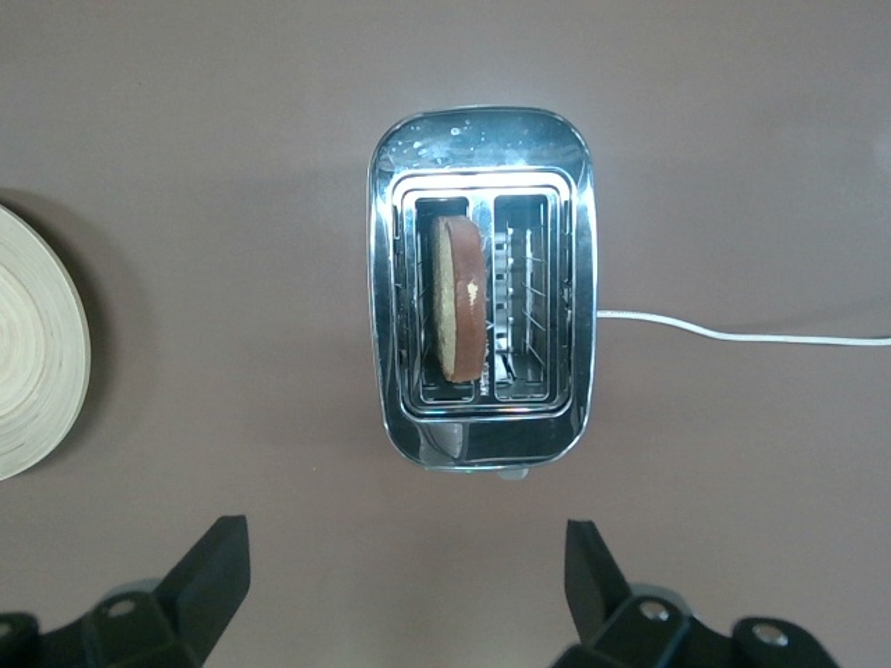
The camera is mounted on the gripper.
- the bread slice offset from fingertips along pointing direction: 6 inches
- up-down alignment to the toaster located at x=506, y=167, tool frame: Up: 6 inches
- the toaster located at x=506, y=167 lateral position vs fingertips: Right: 2 inches
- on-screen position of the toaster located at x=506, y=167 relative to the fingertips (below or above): Above
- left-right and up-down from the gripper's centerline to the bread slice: Right: 1 inch, up: 3 inches
